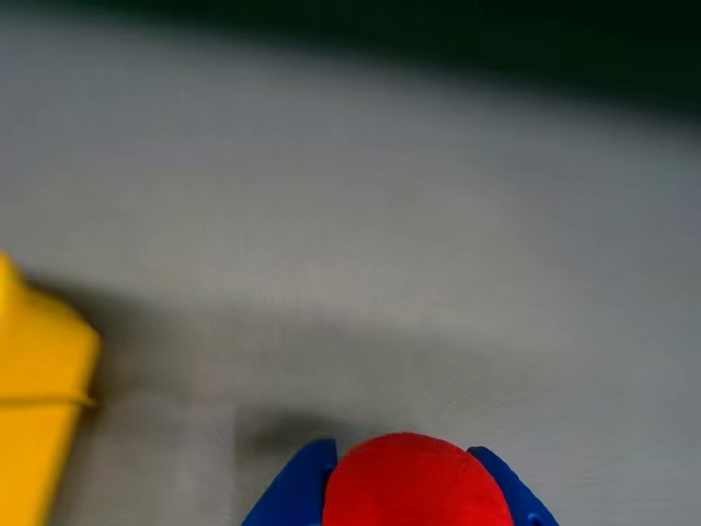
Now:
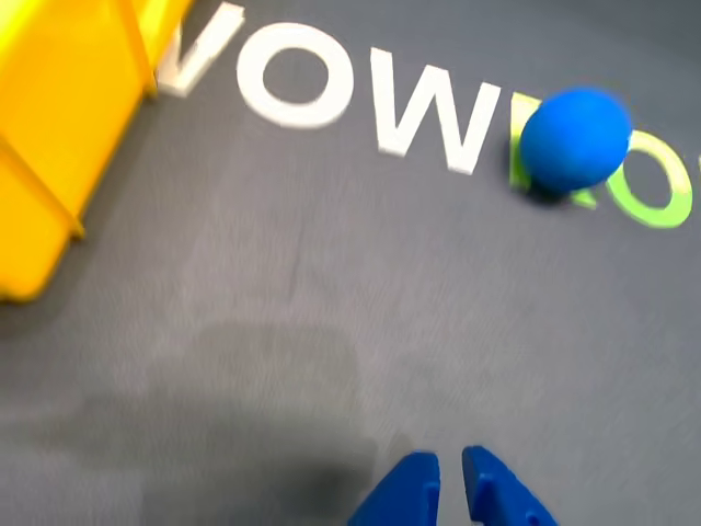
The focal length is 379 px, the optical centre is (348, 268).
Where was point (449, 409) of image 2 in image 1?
out of view
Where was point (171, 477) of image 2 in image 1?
out of view
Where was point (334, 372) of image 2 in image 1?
out of view
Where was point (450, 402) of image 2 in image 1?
out of view
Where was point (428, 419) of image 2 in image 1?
out of view
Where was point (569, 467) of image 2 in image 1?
out of view
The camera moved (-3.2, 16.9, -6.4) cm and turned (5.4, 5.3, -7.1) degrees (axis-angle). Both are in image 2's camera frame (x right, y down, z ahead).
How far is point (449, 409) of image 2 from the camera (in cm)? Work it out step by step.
Same point in image 1: out of view, so can't triangulate
Depth by eye ≈ 13.0 cm
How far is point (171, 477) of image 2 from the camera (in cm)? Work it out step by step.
Same point in image 1: out of view, so can't triangulate
Depth by eye ≈ 10.7 cm
